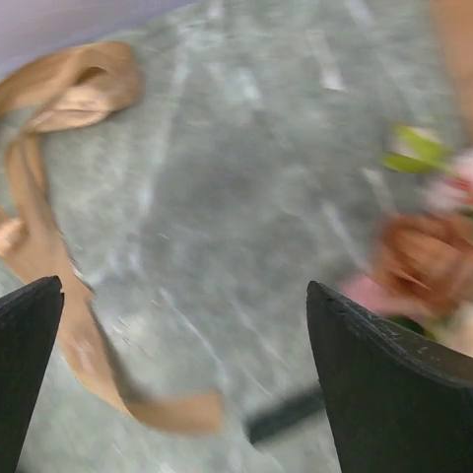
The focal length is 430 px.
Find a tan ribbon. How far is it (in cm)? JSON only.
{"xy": [80, 83], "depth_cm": 27.8}
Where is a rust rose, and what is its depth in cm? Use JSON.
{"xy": [435, 268], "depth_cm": 19.2}
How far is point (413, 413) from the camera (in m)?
0.07
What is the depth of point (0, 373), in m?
0.11
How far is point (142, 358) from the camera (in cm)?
29.3
